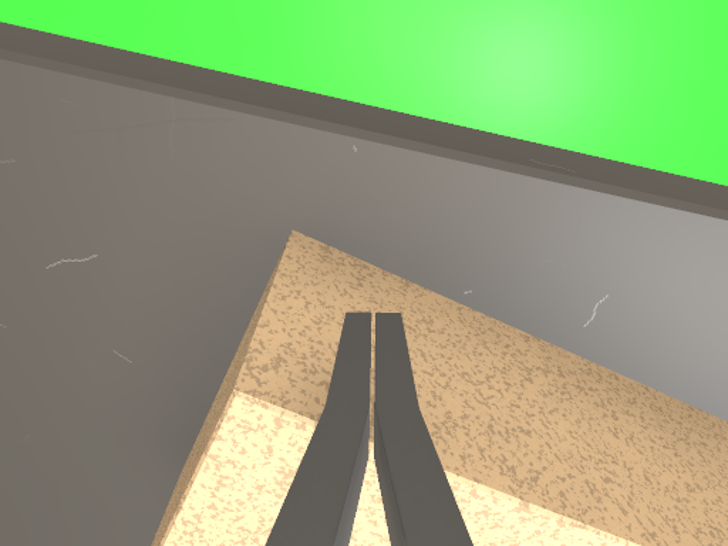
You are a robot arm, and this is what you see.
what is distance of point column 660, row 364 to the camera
roughly 182 millimetres
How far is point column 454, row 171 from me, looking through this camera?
roughly 154 millimetres
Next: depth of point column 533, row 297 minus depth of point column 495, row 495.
roughly 57 millimetres
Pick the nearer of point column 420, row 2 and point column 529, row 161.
point column 529, row 161
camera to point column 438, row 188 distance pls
roughly 157 millimetres
